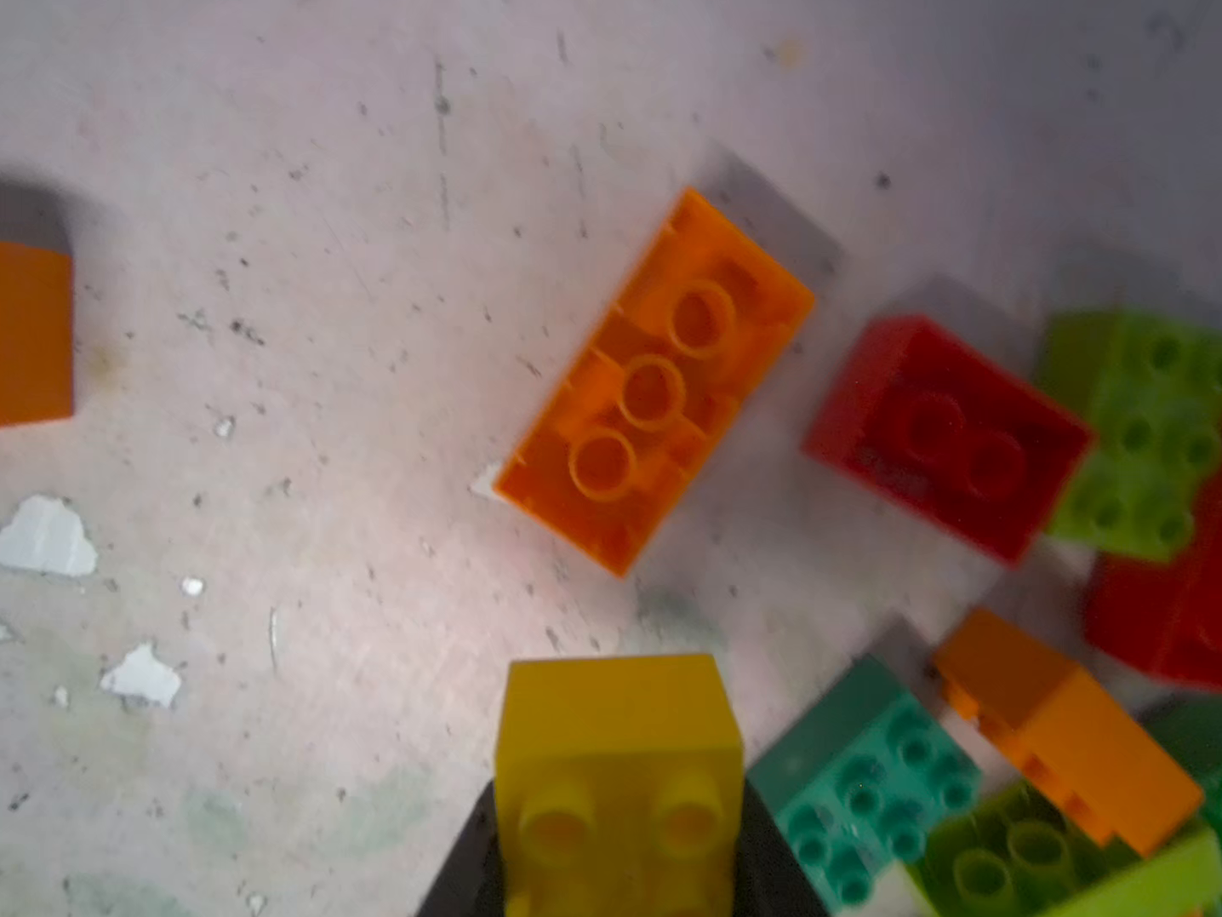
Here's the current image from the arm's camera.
true distance the yellow lego brick at column 622, row 747 to the green brick at column 1150, row 375:
134 millimeters
required jaw opening for the orange brick at column 1024, row 691:
26 millimeters
the yellow lego brick at column 622, row 747 distance from viewpoint:
74 millimeters
